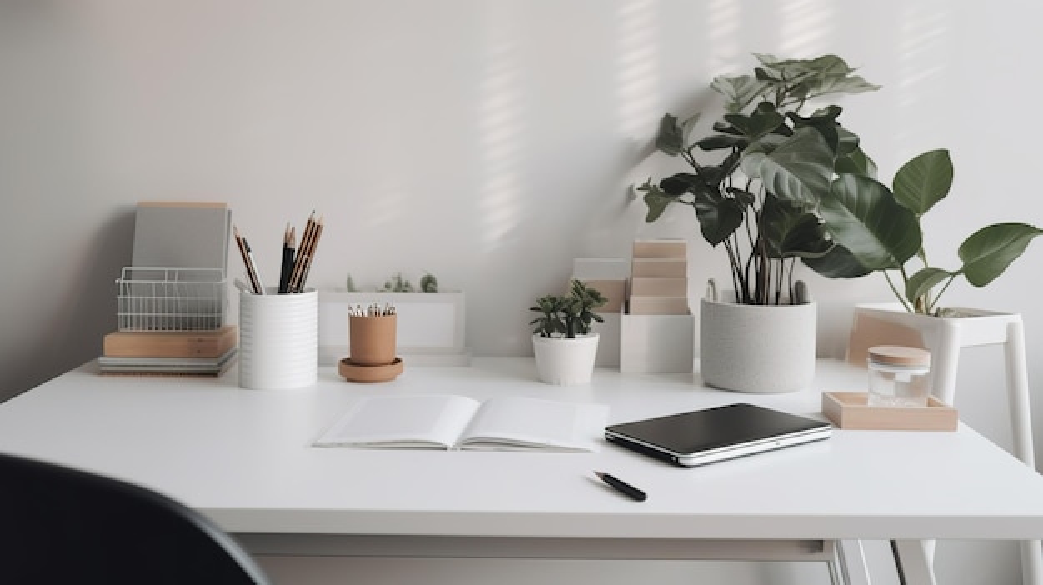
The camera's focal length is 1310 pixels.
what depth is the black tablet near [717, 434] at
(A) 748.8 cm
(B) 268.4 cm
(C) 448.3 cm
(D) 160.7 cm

D

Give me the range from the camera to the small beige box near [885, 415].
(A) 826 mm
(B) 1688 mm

B

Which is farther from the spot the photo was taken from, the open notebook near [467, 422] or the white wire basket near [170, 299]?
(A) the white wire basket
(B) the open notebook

A

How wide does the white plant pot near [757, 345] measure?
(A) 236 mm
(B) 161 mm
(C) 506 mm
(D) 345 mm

B

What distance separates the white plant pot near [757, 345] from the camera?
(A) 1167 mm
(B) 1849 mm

B

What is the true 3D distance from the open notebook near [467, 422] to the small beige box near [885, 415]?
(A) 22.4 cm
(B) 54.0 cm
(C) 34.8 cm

B

